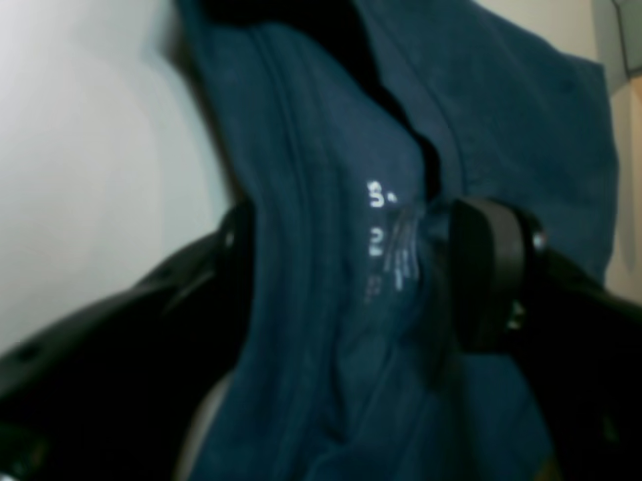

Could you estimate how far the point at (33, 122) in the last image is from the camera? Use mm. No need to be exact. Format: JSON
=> {"answer_mm": 90}
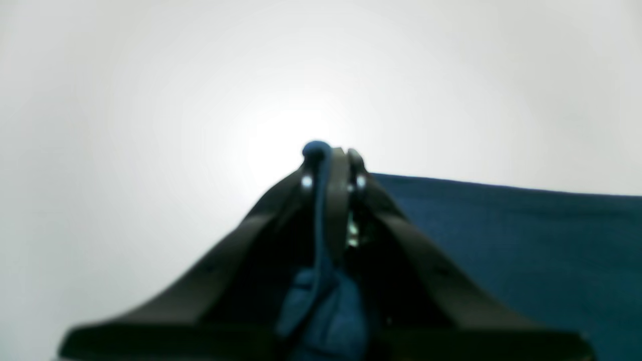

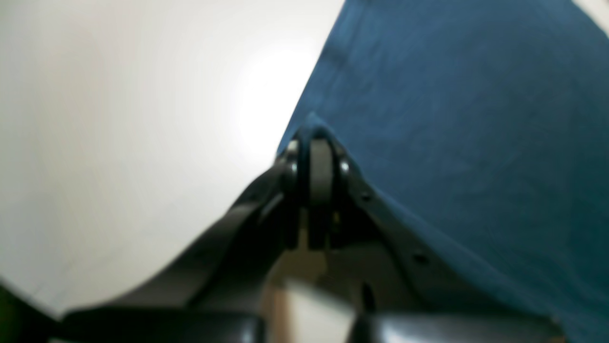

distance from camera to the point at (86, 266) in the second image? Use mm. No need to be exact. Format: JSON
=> {"answer_mm": 111}
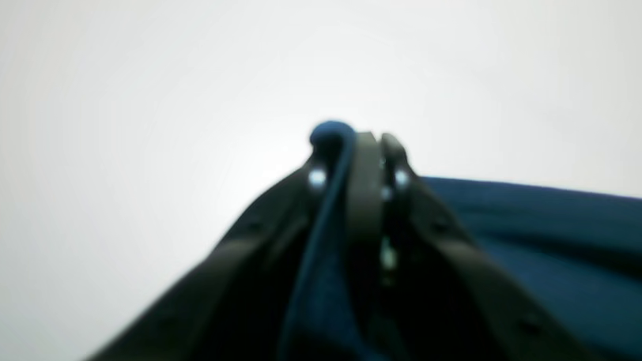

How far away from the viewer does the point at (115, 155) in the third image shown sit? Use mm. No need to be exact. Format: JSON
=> {"answer_mm": 166}
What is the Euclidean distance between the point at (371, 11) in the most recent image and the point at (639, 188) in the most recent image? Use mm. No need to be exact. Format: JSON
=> {"answer_mm": 181}
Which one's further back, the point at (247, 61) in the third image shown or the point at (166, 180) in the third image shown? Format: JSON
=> {"answer": "point at (247, 61) in the third image shown"}
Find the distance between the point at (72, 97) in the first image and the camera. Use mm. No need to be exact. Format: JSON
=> {"answer_mm": 94}
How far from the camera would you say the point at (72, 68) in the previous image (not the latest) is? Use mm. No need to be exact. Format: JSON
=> {"answer_mm": 176}
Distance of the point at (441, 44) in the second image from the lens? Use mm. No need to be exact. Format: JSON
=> {"answer_mm": 147}
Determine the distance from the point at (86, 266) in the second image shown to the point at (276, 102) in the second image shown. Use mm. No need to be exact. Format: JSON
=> {"answer_mm": 108}
